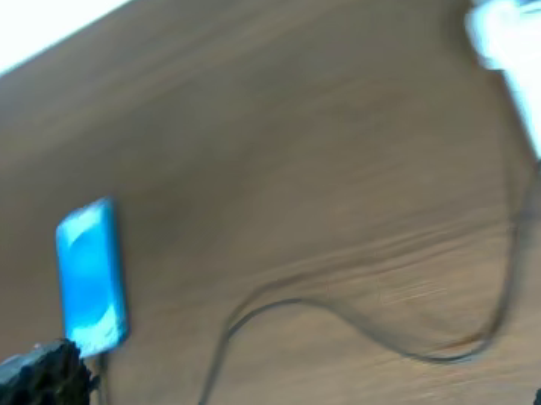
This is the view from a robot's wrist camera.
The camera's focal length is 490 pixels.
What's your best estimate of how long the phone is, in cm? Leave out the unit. 16.1
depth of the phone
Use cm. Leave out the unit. 53.0
